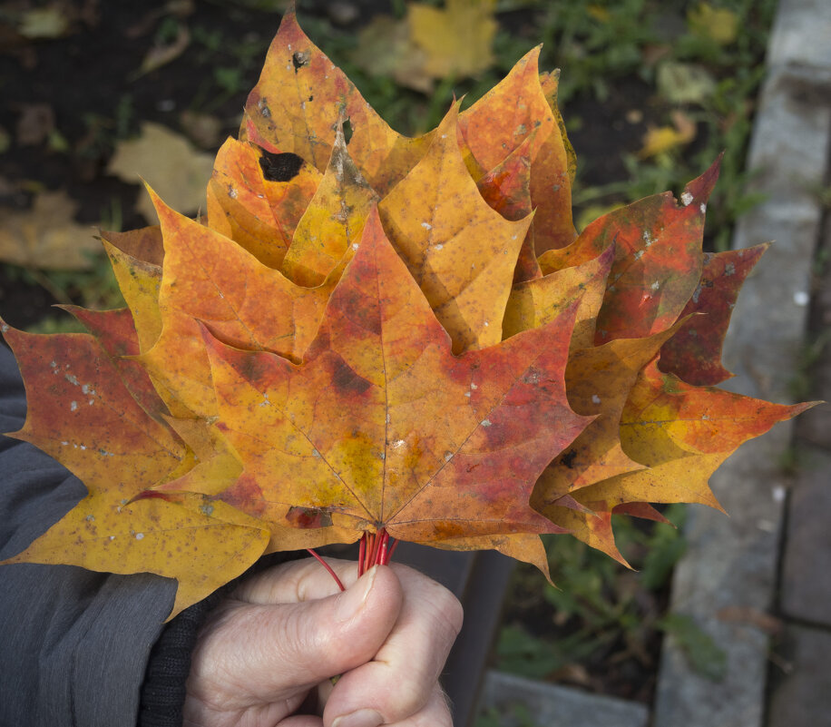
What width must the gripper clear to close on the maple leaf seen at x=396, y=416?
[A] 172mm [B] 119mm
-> B
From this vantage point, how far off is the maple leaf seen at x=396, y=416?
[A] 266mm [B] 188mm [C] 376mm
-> C
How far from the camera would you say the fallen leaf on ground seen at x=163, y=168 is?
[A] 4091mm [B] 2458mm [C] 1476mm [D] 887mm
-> D
